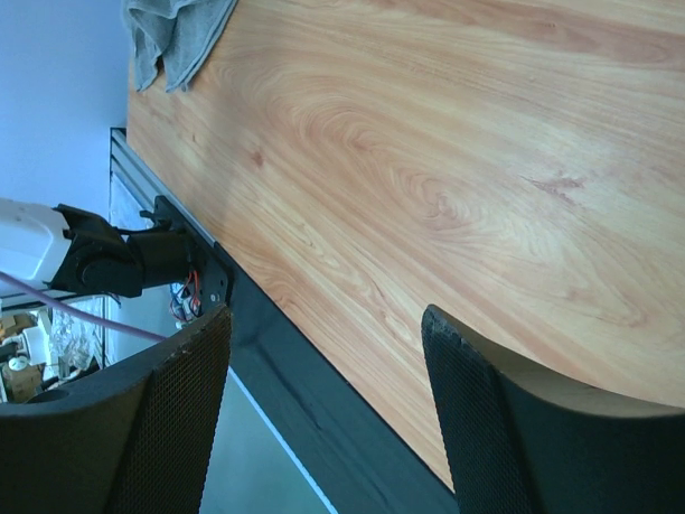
Prompt: Work out how far the spot at column 7, row 130 is from the camera's viewpoint. In centimetres, please. Leave out the unit.
Response: 58.9

Prompt: how far apart the spot at column 122, row 146 and the spot at column 275, row 13
In centimetres, please. Leave out the unit.
Response: 42.8

Prompt: If I'm looking through this camera, how far away is the spot at column 237, row 167, in centimetres? Leave out the unit.
Response: 41.9

Prompt: Check the photo: how much farther is the spot at column 241, row 221 than the spot at column 275, row 13, in centimetres? Leave out the unit.
Response: 8.9

Prompt: Between the spot at column 7, row 130 and the spot at column 241, row 221, what's the distance, in centimetres? Leave out the unit.
Response: 42.7

